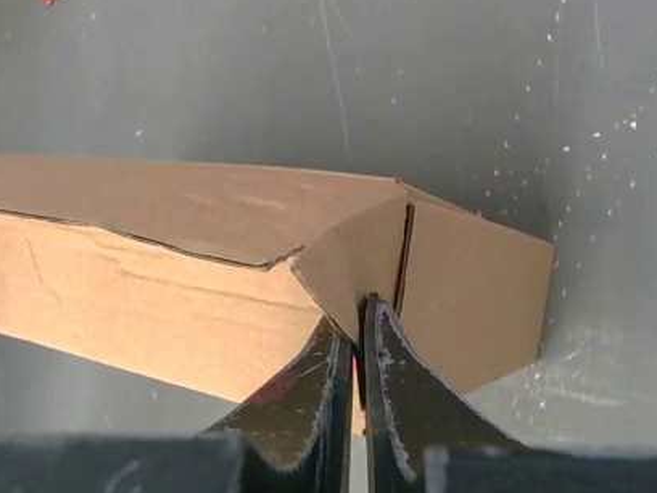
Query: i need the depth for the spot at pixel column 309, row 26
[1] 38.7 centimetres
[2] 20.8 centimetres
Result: 1
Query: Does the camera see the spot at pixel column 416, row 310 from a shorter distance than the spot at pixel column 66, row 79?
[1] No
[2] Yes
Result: 2
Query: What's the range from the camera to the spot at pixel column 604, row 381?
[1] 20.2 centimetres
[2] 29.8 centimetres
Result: 2
